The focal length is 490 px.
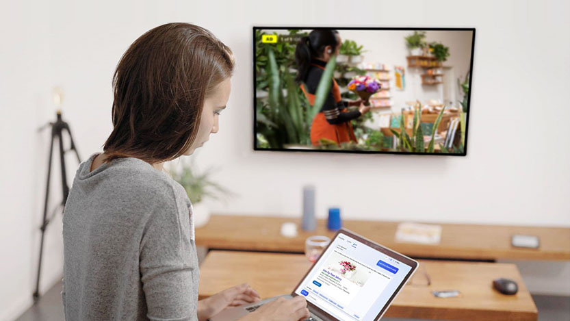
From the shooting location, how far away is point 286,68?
2977 millimetres

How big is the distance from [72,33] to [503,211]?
2944 millimetres

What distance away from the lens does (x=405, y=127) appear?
2.98 meters

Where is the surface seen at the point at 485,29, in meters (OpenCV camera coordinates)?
(1.17, -0.77, 2.89)

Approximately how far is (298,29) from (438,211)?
56.7 inches

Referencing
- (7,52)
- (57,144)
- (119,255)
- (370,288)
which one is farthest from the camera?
(57,144)

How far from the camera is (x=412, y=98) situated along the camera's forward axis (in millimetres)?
2939

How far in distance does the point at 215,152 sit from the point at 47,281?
1350 mm

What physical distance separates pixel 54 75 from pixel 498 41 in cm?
276

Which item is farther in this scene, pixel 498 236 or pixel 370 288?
pixel 498 236

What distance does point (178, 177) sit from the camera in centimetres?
311

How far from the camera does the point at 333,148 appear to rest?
3068 mm

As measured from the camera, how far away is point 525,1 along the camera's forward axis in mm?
2852

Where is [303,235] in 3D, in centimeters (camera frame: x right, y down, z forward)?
(11, 44, 289)

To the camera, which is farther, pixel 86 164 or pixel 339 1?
pixel 339 1

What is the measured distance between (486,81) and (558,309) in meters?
1.45

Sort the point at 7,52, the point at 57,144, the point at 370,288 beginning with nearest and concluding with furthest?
the point at 370,288
the point at 7,52
the point at 57,144

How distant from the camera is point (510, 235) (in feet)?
9.57

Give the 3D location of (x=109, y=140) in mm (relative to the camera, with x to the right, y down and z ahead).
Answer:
(-354, -40, 997)

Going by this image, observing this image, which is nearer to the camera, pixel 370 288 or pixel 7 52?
pixel 370 288

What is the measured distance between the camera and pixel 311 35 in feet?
9.58

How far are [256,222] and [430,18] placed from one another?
5.33 ft

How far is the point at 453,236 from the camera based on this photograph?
2893 mm
